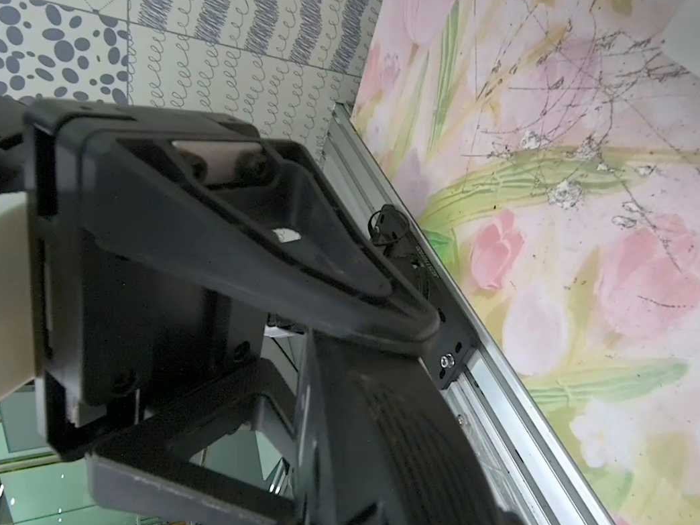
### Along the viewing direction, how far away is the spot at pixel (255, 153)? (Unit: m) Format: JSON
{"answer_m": 0.132}

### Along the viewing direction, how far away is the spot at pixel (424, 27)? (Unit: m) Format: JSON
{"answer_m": 0.461}

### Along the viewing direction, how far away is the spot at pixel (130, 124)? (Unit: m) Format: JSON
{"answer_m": 0.114}

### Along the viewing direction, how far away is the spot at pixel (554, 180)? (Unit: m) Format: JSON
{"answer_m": 0.314}

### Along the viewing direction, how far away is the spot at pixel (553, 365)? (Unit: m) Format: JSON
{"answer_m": 0.313}

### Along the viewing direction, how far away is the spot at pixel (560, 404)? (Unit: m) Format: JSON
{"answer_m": 0.308}

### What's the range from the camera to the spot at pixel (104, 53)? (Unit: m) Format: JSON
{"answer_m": 0.534}

